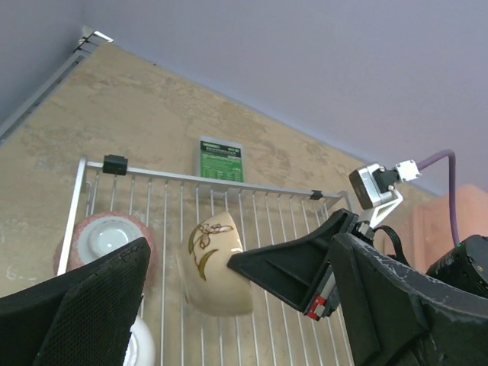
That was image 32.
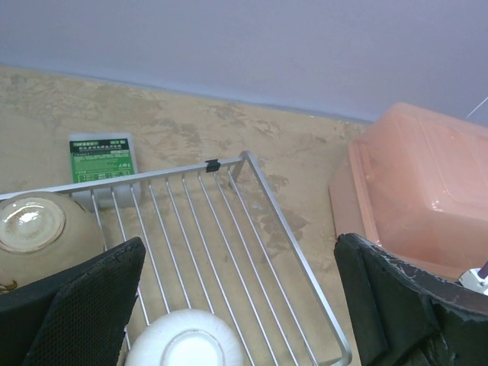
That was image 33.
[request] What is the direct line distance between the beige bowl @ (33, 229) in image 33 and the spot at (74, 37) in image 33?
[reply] 15.1 in.
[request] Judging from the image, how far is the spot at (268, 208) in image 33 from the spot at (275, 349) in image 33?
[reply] 8.4 in.
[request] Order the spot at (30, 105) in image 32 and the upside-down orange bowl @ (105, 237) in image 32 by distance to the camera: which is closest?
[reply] The upside-down orange bowl @ (105, 237) in image 32.
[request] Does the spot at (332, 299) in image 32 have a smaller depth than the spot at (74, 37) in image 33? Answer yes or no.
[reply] Yes.
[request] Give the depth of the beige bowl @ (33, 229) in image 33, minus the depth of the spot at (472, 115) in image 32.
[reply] -14.0 in.
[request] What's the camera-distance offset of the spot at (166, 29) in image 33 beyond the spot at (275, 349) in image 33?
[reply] 6.0 in.
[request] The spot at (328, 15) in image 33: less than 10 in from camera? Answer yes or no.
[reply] No.
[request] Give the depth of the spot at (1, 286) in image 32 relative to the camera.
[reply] 15.4 in.
